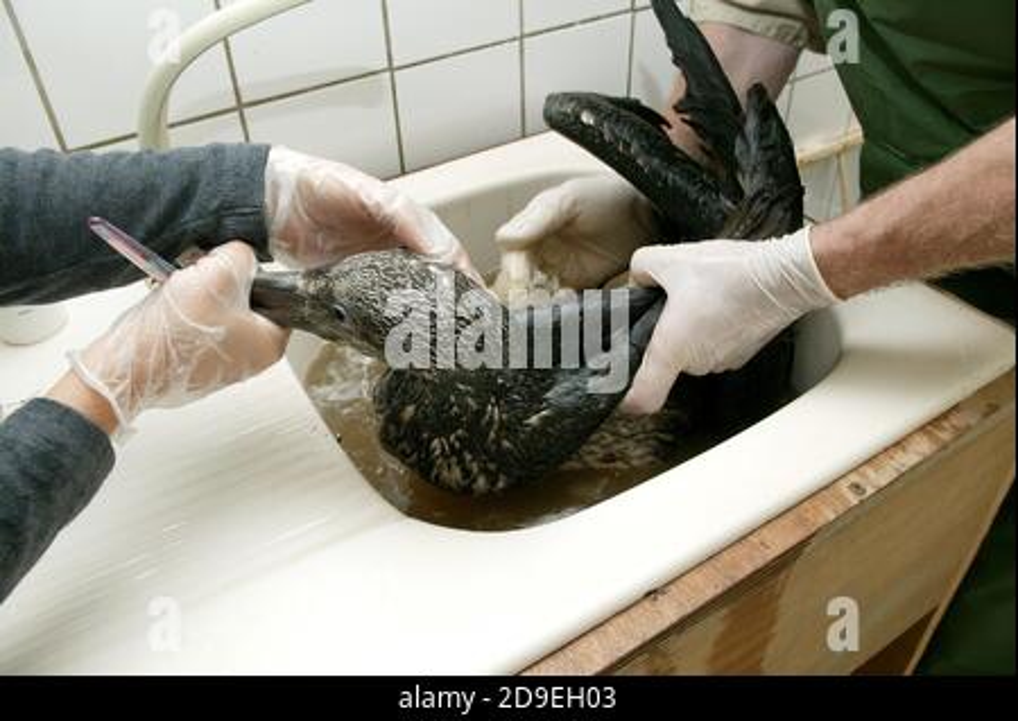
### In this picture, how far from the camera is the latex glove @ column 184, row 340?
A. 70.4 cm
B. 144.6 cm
A

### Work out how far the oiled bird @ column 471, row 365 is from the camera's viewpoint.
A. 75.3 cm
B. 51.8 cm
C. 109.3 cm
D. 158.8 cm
A

